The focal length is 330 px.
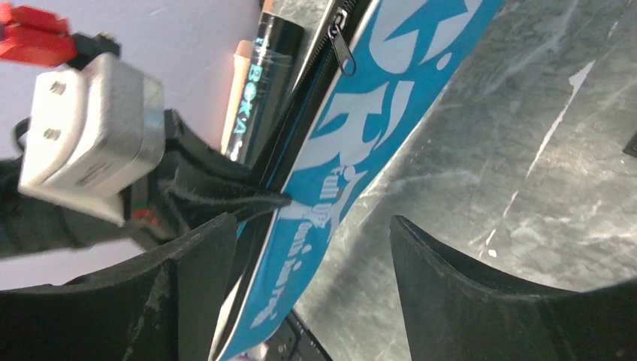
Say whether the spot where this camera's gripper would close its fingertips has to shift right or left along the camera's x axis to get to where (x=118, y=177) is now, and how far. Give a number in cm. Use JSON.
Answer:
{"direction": "left", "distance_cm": 7.4}

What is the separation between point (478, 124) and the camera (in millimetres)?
315

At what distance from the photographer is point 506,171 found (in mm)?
296

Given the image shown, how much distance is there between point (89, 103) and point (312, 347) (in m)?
0.459

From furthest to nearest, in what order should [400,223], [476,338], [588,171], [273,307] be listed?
[273,307]
[588,171]
[400,223]
[476,338]

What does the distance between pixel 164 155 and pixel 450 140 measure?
0.272m

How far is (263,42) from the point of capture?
48.6 cm

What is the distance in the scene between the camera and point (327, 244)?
13.76 inches

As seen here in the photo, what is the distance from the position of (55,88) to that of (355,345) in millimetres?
416

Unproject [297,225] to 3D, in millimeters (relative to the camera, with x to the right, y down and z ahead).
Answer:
(-24, 41, 291)

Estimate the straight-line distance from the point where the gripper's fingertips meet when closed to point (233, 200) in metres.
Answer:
0.088

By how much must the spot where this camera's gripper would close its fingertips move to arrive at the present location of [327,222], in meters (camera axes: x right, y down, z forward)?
(0.008, 0.024, 0.168)

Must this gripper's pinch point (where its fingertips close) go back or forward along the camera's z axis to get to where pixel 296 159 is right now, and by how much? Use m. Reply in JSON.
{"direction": "forward", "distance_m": 0.078}

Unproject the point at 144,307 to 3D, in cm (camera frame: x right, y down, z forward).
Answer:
(-4.1, 2.9, 7.4)

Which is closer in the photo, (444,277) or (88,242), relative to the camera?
(444,277)

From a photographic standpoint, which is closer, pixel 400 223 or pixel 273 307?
pixel 400 223

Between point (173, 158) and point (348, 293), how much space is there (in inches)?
12.89

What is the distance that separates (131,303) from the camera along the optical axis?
0.069m

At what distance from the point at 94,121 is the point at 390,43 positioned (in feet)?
0.508

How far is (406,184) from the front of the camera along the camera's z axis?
0.373 meters

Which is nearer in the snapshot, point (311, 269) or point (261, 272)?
point (261, 272)

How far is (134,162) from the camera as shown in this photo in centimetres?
11.9

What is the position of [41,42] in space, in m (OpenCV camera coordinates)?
(-0.100, -0.048, 0.114)

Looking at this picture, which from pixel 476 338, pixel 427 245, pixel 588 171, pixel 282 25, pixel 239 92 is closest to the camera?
pixel 476 338

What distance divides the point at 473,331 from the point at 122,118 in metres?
0.122

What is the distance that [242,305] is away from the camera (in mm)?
314

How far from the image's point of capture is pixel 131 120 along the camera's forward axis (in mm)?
115
